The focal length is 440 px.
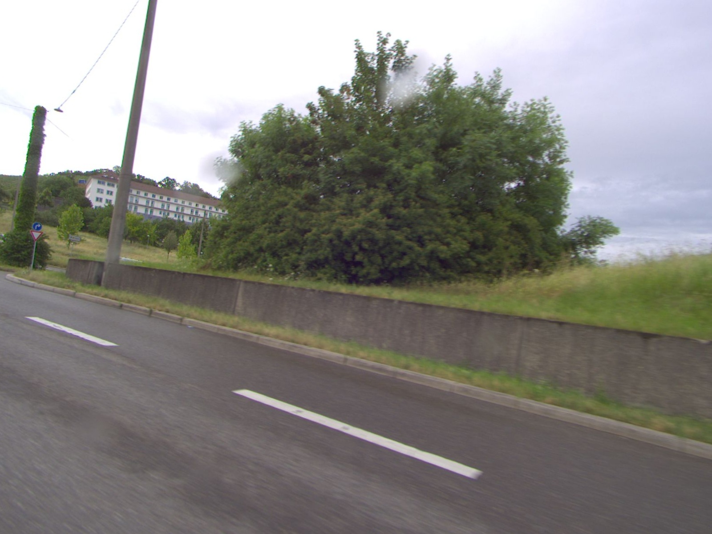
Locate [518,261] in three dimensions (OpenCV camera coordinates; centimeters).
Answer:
(516, -15, 1407)

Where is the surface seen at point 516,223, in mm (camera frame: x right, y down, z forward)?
(5394, -1413, 14895)

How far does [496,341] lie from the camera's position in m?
8.42

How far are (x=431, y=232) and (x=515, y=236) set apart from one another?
348 cm

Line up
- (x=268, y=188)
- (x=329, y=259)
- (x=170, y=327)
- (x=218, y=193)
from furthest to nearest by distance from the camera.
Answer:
(x=218, y=193) → (x=268, y=188) → (x=329, y=259) → (x=170, y=327)

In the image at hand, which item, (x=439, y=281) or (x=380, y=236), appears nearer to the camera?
(x=380, y=236)

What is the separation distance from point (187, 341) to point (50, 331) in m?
2.32

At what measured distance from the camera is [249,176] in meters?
16.4

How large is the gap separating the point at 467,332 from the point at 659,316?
12.0ft

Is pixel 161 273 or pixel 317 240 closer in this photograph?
pixel 317 240

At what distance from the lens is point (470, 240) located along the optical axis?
1351 centimetres

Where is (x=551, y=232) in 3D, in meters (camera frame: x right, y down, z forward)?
(7.86, -1.35, 17.90)

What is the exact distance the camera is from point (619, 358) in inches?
290

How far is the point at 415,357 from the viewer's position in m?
9.08

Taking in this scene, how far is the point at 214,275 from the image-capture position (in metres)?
13.5

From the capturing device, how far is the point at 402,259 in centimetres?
1316

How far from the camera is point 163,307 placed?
1230 centimetres

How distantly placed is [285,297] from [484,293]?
5.24 metres

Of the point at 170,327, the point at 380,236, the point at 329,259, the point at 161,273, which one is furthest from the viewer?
the point at 161,273

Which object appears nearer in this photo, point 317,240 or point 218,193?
point 317,240

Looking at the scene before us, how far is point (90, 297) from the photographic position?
13.6m

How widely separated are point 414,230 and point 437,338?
15.4 ft

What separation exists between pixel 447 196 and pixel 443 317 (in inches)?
248
